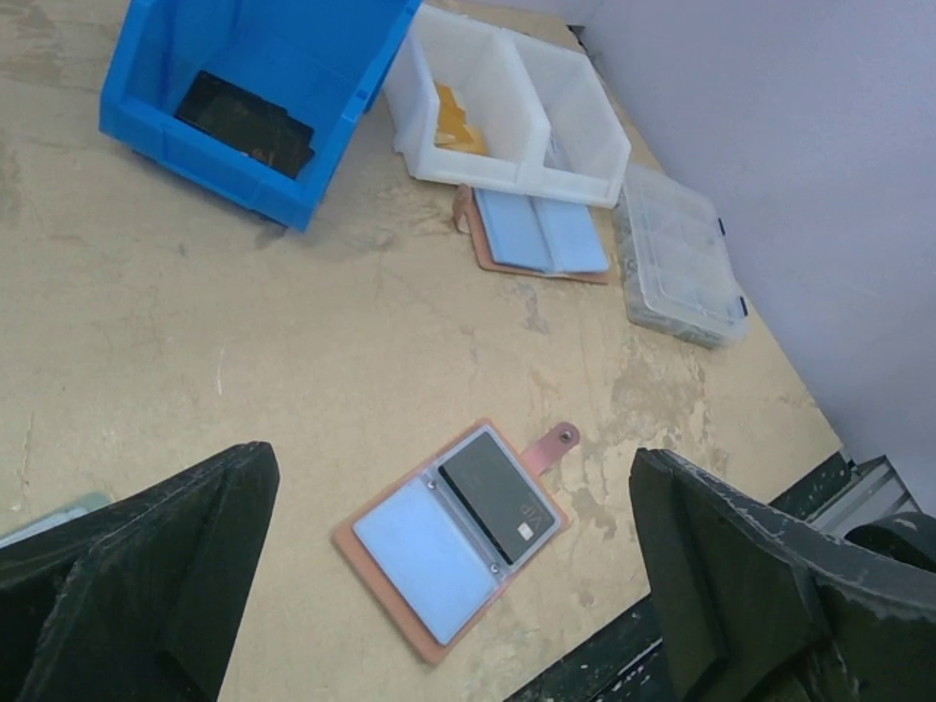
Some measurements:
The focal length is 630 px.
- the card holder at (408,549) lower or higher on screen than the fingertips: lower
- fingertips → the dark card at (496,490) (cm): 32.0
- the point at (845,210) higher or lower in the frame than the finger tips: higher
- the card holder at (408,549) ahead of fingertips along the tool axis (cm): 10.1
